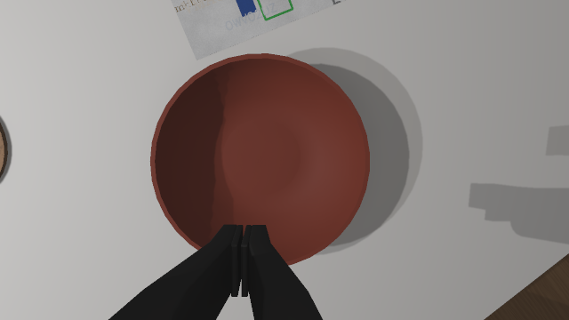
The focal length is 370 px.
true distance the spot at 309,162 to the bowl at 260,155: 0.038 m.
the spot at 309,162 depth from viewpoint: 0.285 m.
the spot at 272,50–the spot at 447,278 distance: 0.237 m.
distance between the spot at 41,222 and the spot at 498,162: 0.362 m.
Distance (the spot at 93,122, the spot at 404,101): 0.235 m.
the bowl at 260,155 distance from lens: 0.283 m.
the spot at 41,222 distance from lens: 0.284 m.
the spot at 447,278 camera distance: 0.315 m.
